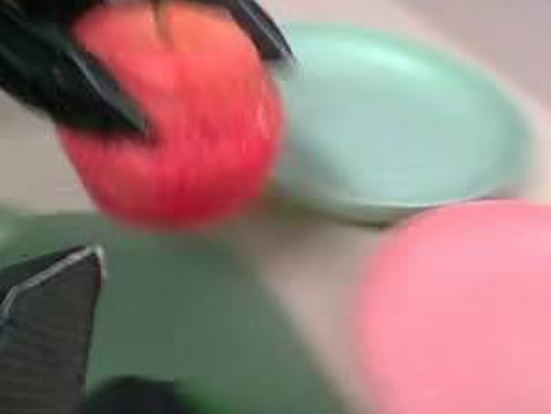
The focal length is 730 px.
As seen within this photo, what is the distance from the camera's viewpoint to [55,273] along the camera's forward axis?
3.32 inches

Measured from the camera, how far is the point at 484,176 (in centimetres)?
39.9

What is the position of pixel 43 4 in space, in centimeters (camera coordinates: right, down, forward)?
(-7.7, -6.7, 24.0)

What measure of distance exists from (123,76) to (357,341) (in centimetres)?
14.0

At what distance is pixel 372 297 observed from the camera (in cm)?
30.5

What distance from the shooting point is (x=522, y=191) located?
414 millimetres

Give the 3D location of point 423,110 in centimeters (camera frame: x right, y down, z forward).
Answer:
(9.5, -6.1, 46.2)

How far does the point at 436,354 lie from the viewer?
0.945 feet

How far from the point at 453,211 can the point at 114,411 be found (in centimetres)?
20.9

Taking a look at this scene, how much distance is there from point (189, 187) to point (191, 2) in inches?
3.48

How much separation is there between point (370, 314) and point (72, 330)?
8.71 inches

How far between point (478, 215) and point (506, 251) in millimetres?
22

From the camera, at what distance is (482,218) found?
347mm

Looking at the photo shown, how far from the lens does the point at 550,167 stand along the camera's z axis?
43.9cm

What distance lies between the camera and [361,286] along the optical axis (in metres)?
0.314

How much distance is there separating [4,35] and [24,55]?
1.1 cm

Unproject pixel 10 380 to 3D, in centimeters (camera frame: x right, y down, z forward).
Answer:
(-2.6, 1.7, 6.9)

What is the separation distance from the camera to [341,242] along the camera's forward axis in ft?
1.124
